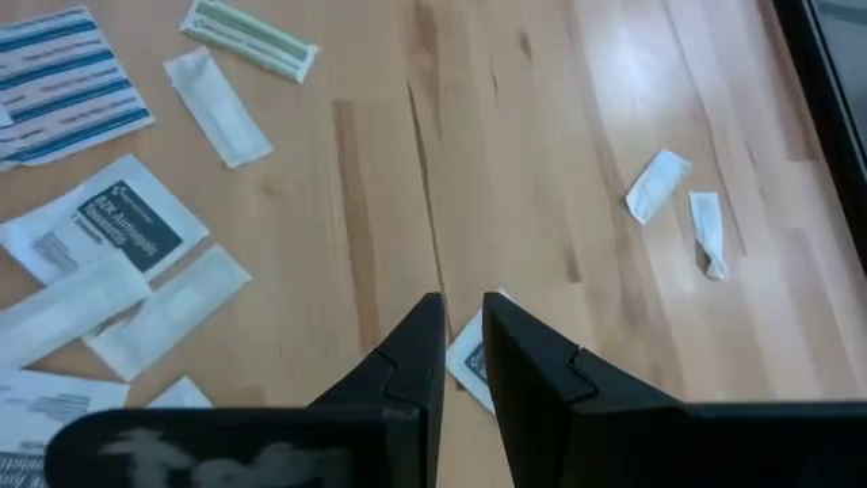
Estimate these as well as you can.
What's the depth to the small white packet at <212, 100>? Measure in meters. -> Roughly 0.206 m.
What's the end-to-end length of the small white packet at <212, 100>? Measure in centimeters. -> It's 5.9 cm long.
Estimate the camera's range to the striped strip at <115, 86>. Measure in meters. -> 0.193 m or so.
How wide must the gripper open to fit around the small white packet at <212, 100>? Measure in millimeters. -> Looks like 22 mm.
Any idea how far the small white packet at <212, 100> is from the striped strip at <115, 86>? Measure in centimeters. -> They're about 3.9 cm apart.
